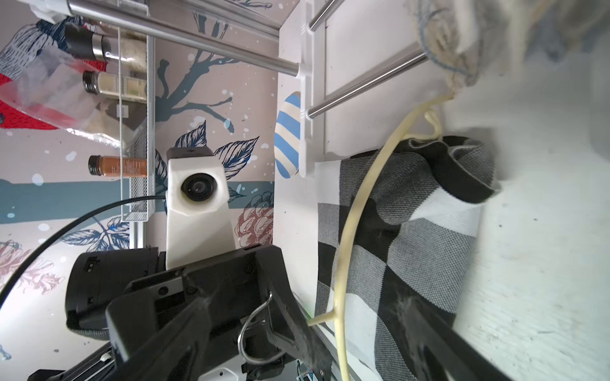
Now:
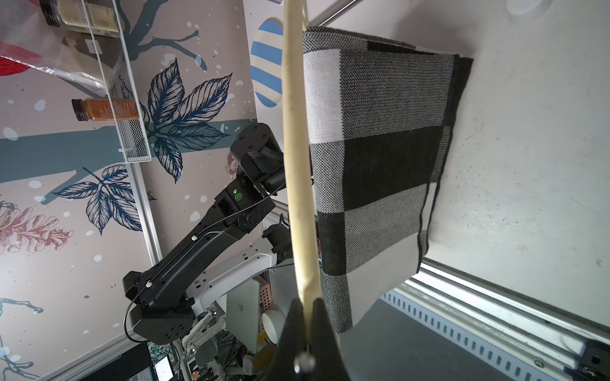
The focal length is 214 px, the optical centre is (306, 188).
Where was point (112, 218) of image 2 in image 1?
hidden
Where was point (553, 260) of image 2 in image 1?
out of view
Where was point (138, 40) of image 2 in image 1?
[172, 104]
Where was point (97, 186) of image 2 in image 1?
[100, 234]
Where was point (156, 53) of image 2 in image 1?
[186, 116]
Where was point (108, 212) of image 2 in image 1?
hidden
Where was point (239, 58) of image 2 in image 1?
[268, 123]
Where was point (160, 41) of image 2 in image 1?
[193, 105]
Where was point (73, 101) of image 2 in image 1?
[91, 157]
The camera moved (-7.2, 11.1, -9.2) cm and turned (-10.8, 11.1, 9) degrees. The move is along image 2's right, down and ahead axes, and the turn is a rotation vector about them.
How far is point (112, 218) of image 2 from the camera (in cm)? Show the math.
Same point in image 1: hidden, so can't triangulate
Depth by eye ≈ 58.1 cm
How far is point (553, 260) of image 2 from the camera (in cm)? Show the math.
Same point in image 1: out of view, so can't triangulate
Depth by eye ≈ 27.4 cm
